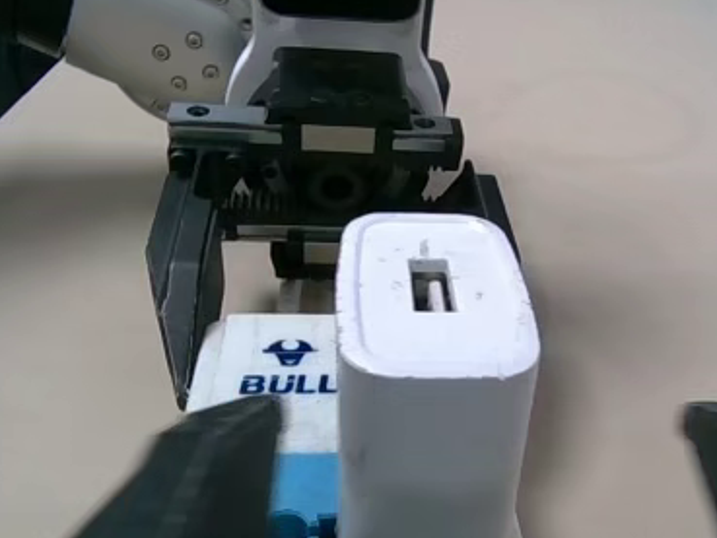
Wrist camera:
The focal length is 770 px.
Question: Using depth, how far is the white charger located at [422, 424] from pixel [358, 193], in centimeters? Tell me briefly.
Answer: Approximately 12.5 centimetres.

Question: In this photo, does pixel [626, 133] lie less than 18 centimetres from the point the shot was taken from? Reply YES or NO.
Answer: NO

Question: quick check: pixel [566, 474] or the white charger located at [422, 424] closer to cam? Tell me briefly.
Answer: The white charger located at [422, 424] sits closer.

